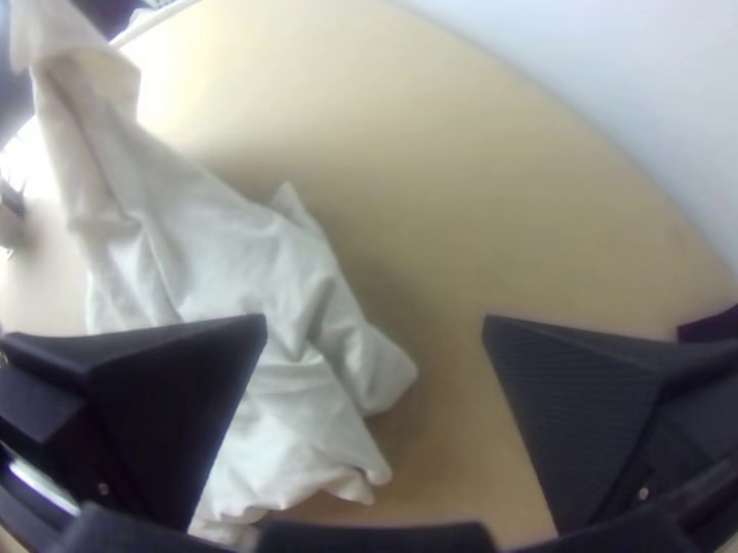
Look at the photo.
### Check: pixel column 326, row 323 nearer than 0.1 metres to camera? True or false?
False.

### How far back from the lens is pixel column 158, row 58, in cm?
40.8

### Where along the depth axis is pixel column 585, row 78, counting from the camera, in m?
0.391

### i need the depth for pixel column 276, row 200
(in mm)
313

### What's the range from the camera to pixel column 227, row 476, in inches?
8.6

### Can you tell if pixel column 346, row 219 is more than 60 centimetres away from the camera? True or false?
False.

